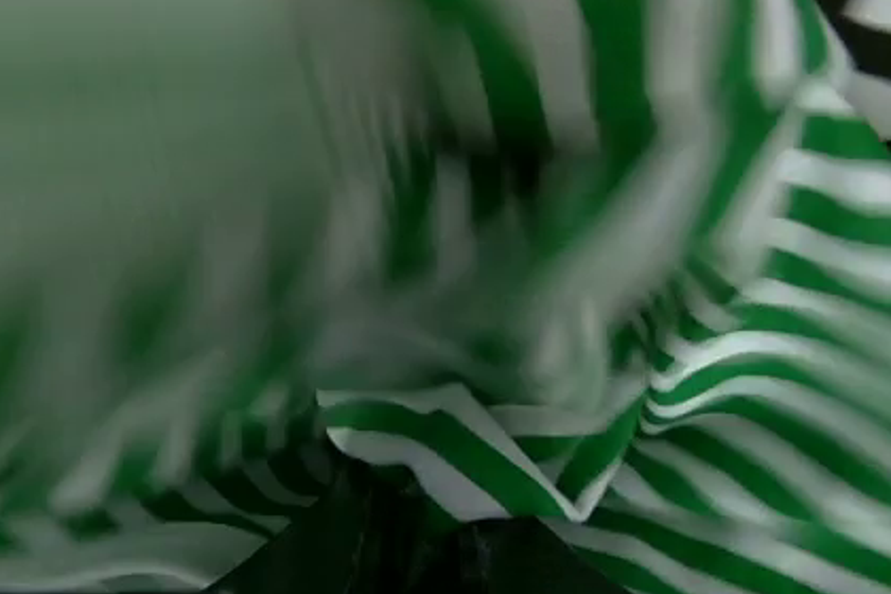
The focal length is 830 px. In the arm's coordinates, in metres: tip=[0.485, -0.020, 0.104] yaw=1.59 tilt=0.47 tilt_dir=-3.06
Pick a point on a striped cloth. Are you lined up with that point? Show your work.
Striped cloth: at (684, 298)
Where the gripper would land: (429, 443)
Error right in the image: about 0.044 m
Error up in the image: about 0.025 m
Image right, in the arm's axes = (cos(yaw), sin(yaw)) = (cos(1.59), sin(1.59)) = (-0.019, 1.000)
Image up, in the arm's axes = (-sin(yaw), cos(yaw)) = (-1.000, -0.019)
Move = error right * image right + error up * image up = 0.044 * (-0.019, 1.000) + 0.025 * (-1.000, -0.019) = (-0.026, 0.044) m
Target = tip + move = (0.485, -0.020) + (-0.026, 0.044) = (0.459, 0.024) m
Length of the move = sqrt((-0.026)^2 + 0.044^2) = 0.051 m
Lined up (within 0.02 m)? 0.051 >= 0.02, so no
